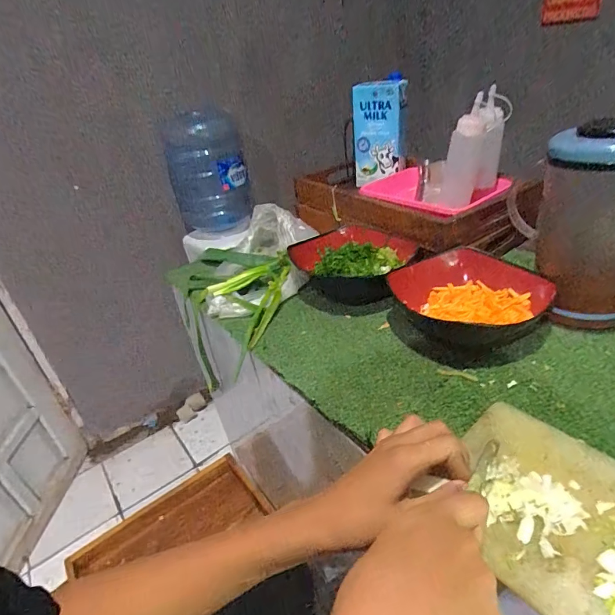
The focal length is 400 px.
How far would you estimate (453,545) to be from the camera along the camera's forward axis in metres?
0.22

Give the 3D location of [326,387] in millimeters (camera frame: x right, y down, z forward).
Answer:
(22, 93, 467)

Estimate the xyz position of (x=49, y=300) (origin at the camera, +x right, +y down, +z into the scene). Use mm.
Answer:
(-920, -26, 1439)

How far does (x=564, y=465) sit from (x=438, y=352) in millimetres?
197

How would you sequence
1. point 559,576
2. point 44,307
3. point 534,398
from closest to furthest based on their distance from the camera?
point 559,576, point 534,398, point 44,307

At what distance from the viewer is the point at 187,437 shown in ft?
5.79

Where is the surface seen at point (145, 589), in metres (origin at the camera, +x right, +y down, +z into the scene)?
(-0.121, 0.211, 0.302)

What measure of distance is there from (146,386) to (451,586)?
1.80 m

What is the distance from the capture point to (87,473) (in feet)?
5.32

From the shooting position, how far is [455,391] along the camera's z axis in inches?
17.17

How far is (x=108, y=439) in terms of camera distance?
1803 mm

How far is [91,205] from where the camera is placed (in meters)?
1.37

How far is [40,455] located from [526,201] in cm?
173.3

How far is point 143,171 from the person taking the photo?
1.38m

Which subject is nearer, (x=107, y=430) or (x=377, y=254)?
(x=377, y=254)

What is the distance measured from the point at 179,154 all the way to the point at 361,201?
0.87 m

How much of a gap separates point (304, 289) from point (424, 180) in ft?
1.11

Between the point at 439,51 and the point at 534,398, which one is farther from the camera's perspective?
the point at 439,51

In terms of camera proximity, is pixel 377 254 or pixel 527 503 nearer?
pixel 527 503

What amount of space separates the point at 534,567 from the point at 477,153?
0.58 metres

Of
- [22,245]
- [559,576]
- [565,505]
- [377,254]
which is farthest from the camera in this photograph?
[22,245]

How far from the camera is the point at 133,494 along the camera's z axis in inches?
61.41

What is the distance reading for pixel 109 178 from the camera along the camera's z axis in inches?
52.70
